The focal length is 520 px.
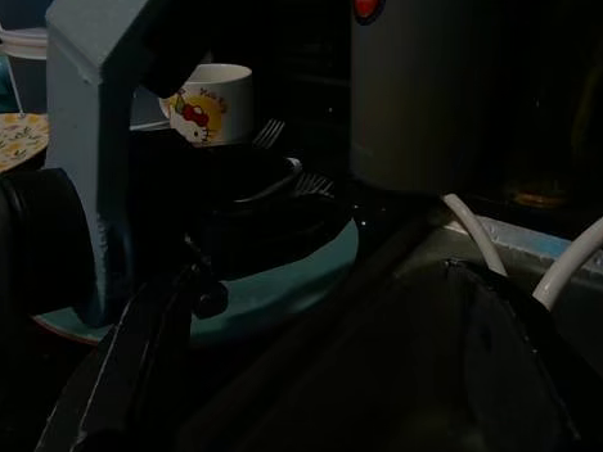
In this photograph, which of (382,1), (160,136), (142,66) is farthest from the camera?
(382,1)

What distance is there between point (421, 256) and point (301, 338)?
0.145m

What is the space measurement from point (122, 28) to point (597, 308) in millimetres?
383

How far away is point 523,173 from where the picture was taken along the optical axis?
427 millimetres

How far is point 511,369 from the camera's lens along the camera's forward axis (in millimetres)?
85

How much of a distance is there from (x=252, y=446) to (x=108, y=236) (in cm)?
16.7

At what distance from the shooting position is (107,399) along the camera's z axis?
69 millimetres

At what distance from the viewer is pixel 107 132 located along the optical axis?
14.0 centimetres

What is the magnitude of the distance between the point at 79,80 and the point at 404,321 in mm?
325

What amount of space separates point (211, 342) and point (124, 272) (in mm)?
105

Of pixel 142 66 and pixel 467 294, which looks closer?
pixel 467 294

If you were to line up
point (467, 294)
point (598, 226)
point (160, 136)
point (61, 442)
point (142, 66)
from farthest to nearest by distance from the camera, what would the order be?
point (598, 226) → point (160, 136) → point (142, 66) → point (467, 294) → point (61, 442)

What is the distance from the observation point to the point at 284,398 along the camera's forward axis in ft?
0.982

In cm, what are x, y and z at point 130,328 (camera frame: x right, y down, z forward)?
(-2.7, 1.6, 8.1)

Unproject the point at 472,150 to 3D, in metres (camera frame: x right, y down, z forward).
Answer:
(0.143, -0.064, 0.435)

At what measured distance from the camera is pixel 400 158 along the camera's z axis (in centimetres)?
42.8

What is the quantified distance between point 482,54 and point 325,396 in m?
0.273

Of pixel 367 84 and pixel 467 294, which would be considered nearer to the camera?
pixel 467 294

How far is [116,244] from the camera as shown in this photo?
15.8 centimetres

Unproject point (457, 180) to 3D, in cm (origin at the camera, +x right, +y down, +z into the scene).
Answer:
(13.1, -4.0, 44.0)

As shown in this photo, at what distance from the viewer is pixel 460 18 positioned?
0.370 meters

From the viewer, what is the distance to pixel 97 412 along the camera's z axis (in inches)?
2.65

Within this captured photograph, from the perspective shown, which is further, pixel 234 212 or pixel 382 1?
pixel 382 1
